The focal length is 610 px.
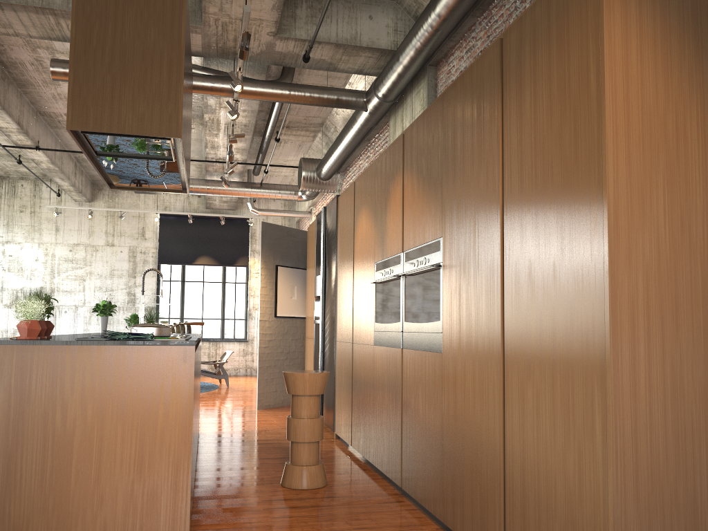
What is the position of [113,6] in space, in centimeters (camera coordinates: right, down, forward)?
(-147, -170, 374)

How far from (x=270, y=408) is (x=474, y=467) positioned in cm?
706

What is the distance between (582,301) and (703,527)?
3.35ft

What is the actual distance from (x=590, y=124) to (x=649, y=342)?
94cm

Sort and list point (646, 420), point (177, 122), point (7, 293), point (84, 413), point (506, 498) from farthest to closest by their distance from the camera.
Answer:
1. point (7, 293)
2. point (177, 122)
3. point (84, 413)
4. point (506, 498)
5. point (646, 420)

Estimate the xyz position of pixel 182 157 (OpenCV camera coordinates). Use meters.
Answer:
(-1.19, -0.88, 4.23)

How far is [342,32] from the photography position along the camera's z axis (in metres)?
7.16

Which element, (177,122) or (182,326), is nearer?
(177,122)

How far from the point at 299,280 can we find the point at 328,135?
10.2ft

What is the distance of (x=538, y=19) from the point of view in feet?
9.96

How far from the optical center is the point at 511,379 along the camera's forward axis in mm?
3207

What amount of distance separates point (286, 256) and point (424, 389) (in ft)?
21.8

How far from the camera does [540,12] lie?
9.93 ft

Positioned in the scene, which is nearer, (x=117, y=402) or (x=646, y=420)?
(x=646, y=420)

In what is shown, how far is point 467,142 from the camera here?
152 inches

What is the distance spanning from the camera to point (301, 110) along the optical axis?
11.1m

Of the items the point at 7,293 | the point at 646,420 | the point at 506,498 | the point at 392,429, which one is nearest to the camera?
the point at 646,420

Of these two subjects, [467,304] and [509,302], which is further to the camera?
[467,304]

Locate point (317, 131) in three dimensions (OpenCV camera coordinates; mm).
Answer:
(-723, -3071, 12201)

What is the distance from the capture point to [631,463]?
95.3 inches

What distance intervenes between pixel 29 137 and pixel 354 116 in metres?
6.16

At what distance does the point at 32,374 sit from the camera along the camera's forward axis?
345cm

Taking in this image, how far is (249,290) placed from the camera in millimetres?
17422
